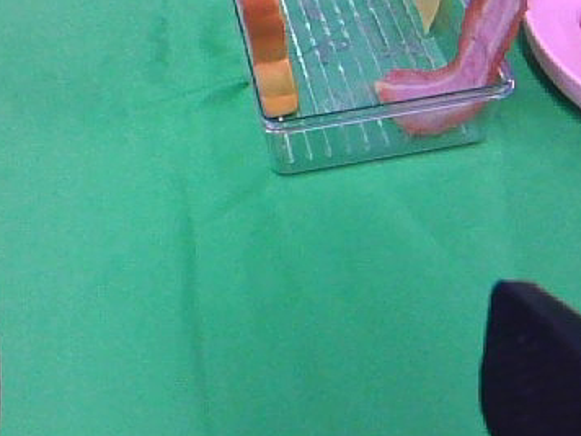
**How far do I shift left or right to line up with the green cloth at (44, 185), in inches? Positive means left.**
4.1

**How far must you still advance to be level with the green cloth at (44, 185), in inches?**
12.4

